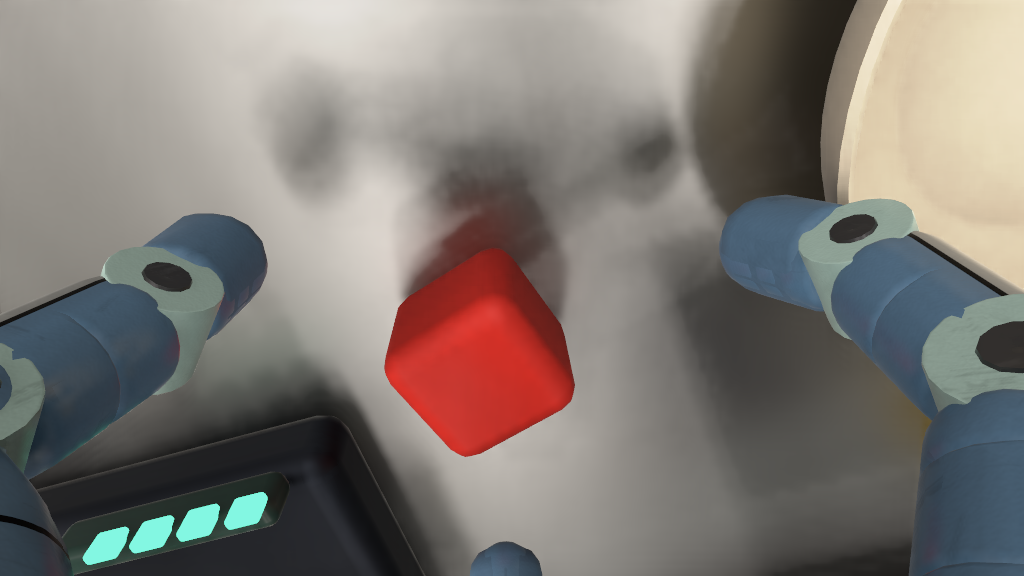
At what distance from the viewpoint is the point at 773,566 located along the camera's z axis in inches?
8.78

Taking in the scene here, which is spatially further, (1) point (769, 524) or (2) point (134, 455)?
(1) point (769, 524)

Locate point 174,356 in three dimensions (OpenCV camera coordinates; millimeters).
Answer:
(-47, 10, 90)

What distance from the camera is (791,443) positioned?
198 mm

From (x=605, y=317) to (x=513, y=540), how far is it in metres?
0.088

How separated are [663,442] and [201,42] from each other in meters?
0.162

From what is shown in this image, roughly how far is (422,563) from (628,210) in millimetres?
139

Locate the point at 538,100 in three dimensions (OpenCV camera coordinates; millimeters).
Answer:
(6, -43, 148)

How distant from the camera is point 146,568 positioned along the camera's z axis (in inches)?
6.93

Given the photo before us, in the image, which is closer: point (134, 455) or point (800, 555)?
point (134, 455)

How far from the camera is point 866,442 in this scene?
19.9cm

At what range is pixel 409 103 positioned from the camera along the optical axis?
14.8 cm

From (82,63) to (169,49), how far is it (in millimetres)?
20

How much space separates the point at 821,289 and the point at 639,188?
67 millimetres

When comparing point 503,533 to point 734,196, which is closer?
point 734,196

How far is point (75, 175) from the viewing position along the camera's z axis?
152 mm

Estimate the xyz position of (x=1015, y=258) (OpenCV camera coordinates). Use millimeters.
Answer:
(126, -7, 160)

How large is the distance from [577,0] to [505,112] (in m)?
0.029

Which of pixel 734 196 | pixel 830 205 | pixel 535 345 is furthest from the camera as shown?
pixel 734 196

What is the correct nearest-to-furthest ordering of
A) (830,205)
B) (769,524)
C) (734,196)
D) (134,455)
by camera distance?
(830,205), (734,196), (134,455), (769,524)

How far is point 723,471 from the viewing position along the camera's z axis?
0.202 meters

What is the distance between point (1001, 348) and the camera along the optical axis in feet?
0.219

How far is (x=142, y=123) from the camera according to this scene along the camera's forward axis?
0.148 meters
